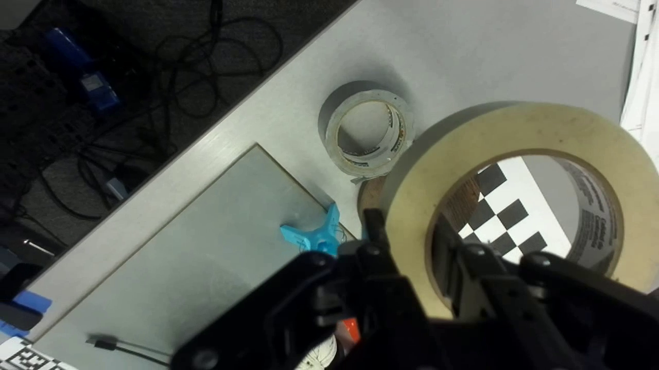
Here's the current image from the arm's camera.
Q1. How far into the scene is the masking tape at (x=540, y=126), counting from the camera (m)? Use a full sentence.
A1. Judging by eye, the masking tape at (x=540, y=126) is 0.14 m from the camera.

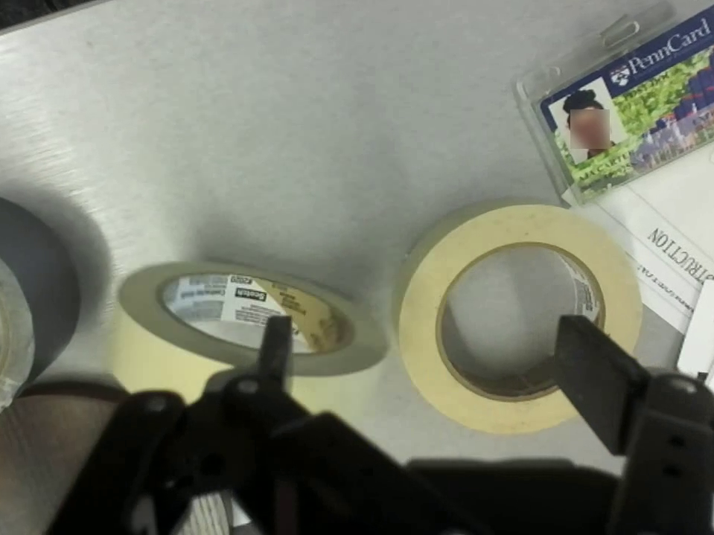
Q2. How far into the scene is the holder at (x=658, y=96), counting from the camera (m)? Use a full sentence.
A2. Judging by eye, the holder at (x=658, y=96) is 0.25 m from the camera.

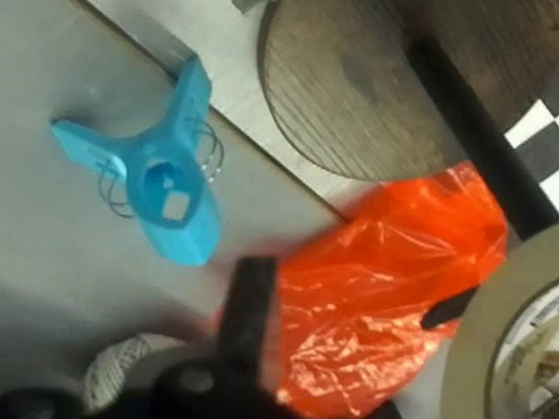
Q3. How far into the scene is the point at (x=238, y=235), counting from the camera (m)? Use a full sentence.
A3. Judging by eye, the point at (x=238, y=235) is 0.55 m from the camera.

